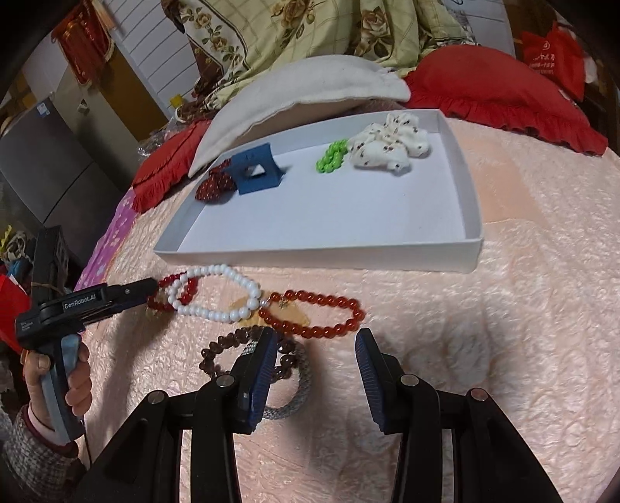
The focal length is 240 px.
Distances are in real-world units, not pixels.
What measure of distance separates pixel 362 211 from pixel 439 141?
146 mm

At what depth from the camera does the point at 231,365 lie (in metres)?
0.163

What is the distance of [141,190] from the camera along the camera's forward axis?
0.443 m

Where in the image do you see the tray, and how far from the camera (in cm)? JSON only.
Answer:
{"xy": [318, 257], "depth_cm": 16.5}

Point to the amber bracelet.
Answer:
(314, 313)

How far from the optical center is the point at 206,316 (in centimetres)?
19.7

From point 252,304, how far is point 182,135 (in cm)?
51.3

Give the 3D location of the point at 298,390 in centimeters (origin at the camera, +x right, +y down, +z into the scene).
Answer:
(-0.8, 7.2, 13.7)

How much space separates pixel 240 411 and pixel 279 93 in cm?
39.2

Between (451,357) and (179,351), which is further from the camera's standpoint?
(179,351)

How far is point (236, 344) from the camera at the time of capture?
0.170 metres

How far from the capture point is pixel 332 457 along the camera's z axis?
4.17 inches

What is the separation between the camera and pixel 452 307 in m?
0.128

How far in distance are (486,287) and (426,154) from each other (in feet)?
0.527

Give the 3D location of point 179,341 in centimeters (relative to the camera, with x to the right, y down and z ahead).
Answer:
(-12.6, 6.4, 19.7)

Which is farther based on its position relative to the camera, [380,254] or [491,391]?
[380,254]

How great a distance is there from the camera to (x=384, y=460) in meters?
0.095

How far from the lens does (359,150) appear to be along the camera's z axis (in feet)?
0.678
